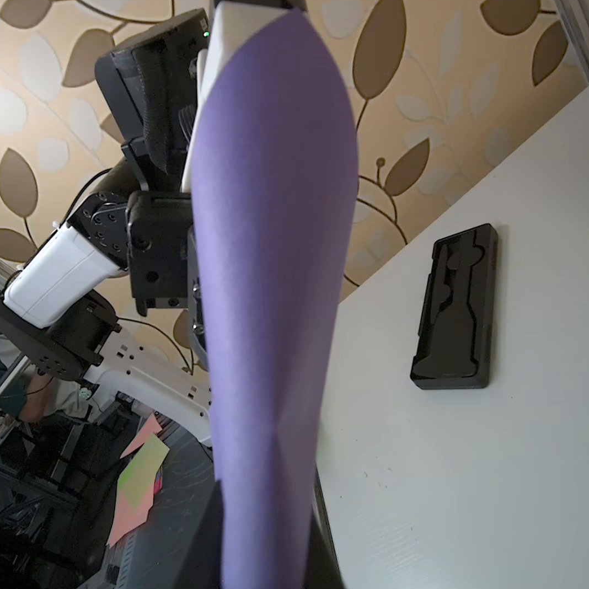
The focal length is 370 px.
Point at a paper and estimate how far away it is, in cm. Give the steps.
Location: (138, 477)
Edge pixels: (124, 498), (164, 444)
Apparent span = sqrt((164 - 124)**2 + (498 - 444)**2) = 67 px
Actual span ~ 17.1 cm
Depth = focal length * actual span / apparent span = 370 * 17.1 / 67 = 94.4 cm
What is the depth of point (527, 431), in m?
0.39
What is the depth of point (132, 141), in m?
0.26
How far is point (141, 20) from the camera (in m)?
0.59
